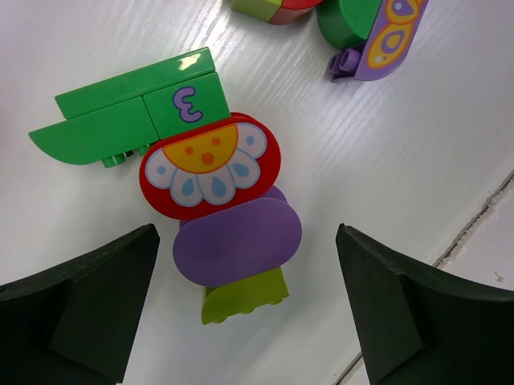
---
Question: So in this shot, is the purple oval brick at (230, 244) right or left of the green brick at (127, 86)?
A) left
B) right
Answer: B)

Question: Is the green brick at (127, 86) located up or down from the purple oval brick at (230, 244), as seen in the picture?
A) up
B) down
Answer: A)

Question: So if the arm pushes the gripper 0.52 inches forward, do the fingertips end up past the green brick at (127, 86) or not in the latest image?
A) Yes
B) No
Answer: B)

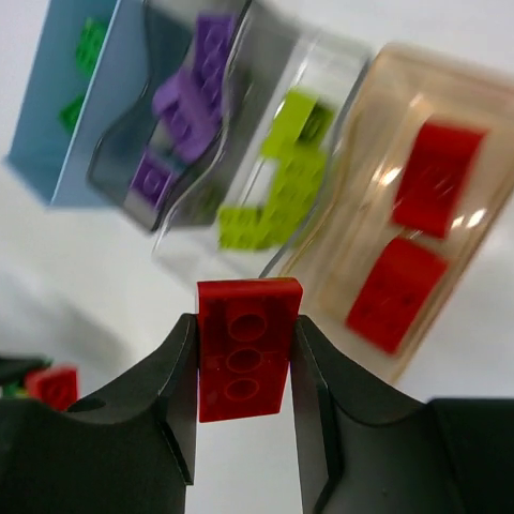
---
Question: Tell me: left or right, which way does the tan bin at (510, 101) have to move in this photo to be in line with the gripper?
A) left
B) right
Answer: A)

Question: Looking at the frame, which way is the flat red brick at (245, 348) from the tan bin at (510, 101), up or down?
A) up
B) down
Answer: B)

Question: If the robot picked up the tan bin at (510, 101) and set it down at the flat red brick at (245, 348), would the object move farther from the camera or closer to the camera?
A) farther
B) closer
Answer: B)

